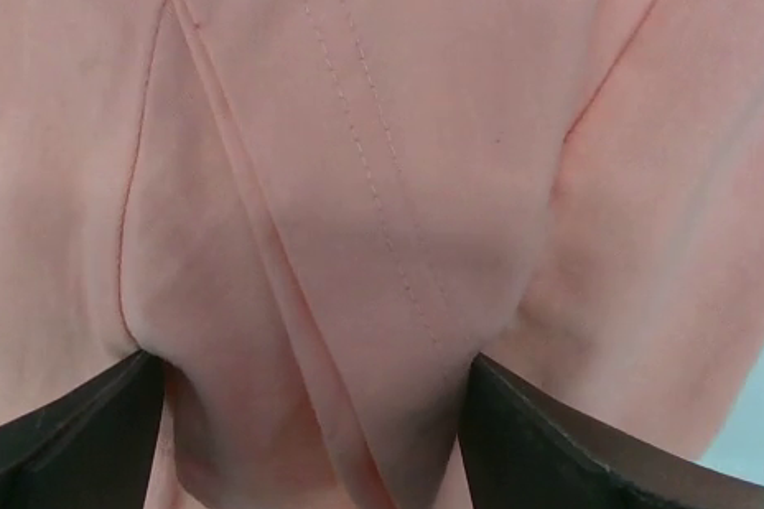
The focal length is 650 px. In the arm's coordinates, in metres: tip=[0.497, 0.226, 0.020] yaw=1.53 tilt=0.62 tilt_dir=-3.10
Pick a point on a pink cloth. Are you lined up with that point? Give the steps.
Pink cloth: at (318, 144)
Going straight down, the gripper lands at: (305, 364)
Gap right in the picture ≈ 0.003 m
Gap up in the picture ≈ 0.050 m
Picture right, in the arm's axes = (cos(yaw), sin(yaw)) = (cos(1.53), sin(1.53)) = (0.041, 0.999)
Picture up, in the arm's axes = (-sin(yaw), cos(yaw)) = (-0.999, 0.041)
Move = gap right × picture right + gap up × picture up = 0.003 × (0.041, 0.999) + 0.050 × (-0.999, 0.041) = (-0.050, 0.005) m
Target = tip + move = (0.497, 0.226) + (-0.050, 0.005) = (0.447, 0.231) m
Distance to move = √((-0.050)² + 0.005²) = 0.050 m
Lined up (within 0.02 m)? 0.050 ≥ 0.02, so no
